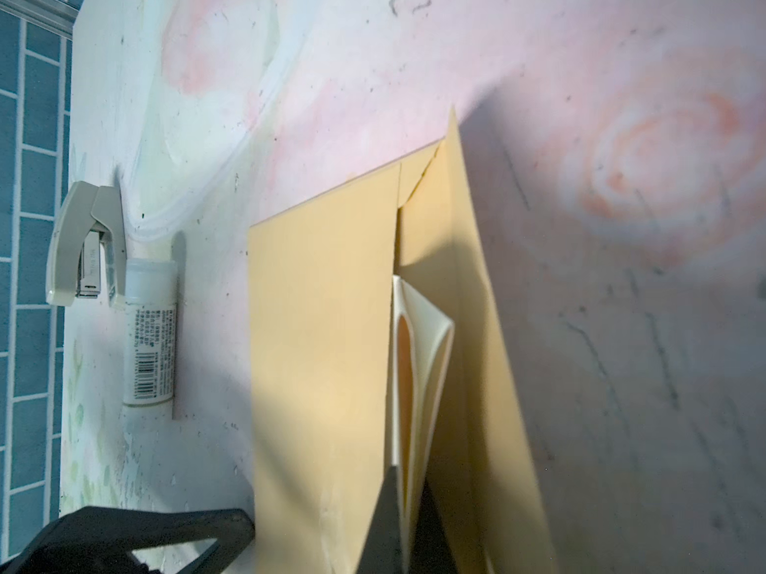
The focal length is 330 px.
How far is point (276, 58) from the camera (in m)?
0.150
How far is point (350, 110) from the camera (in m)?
0.119
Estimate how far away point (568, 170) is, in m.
0.075
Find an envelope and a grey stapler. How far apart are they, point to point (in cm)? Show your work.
Envelope: pixel (391, 223), depth ≈ 10.5 cm
Grey stapler: pixel (88, 223), depth ≈ 27.7 cm
Gap in the image plane ≈ 25.9 cm
Depth gap = 27.7 − 10.5 = 17.2 cm
Distance = √(gap in the image plane² + depth gap²) = √(25.9² + 17.2²) = 31.1 cm
